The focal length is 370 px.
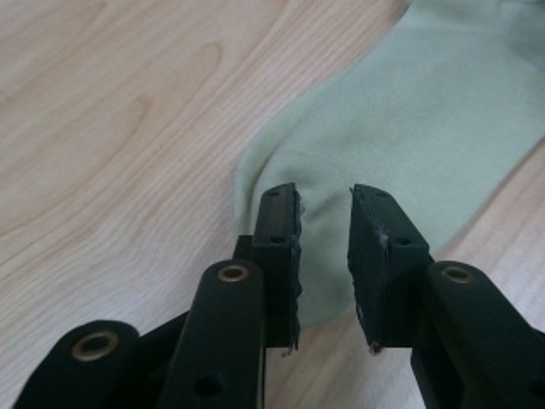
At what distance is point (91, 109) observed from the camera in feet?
0.529

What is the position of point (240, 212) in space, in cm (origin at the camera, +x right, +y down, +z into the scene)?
(-1.1, 0.3, 13.2)

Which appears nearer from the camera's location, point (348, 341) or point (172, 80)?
point (348, 341)

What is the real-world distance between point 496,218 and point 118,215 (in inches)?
5.52

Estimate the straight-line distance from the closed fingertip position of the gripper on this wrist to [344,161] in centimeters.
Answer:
2.8

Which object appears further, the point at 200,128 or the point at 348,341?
the point at 200,128

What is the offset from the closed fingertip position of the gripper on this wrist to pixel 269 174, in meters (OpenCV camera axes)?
(-0.016, -0.018, 0.013)

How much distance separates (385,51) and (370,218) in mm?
107

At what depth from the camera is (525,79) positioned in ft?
0.478

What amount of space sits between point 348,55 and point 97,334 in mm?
150

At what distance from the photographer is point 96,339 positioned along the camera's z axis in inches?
2.43

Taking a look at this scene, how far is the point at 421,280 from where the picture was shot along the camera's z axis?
0.242ft

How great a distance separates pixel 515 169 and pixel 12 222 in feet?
0.622

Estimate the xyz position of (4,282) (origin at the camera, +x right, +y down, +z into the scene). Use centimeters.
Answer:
(-9.4, 2.7, 13.3)

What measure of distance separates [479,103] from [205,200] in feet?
0.372

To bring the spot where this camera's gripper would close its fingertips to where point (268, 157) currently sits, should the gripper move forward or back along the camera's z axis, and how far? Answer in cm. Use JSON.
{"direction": "forward", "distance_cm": 2.4}

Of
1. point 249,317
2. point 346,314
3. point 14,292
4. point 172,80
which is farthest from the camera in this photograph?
point 172,80

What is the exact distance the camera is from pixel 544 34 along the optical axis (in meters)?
0.154

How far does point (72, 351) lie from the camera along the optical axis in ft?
0.192

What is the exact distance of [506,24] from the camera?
0.525ft

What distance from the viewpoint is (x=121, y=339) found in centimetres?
6.1

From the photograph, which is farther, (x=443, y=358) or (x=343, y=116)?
(x=343, y=116)

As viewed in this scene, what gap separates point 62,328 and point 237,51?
131 millimetres

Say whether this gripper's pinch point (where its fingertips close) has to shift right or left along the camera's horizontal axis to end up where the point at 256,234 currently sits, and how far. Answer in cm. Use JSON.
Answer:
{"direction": "left", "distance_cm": 1.8}

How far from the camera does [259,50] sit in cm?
16.9

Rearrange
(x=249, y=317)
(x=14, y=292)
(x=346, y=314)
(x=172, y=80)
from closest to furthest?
(x=249, y=317) → (x=346, y=314) → (x=14, y=292) → (x=172, y=80)

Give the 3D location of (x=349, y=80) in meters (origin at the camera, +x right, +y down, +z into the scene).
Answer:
(0.032, -0.051, 0.150)
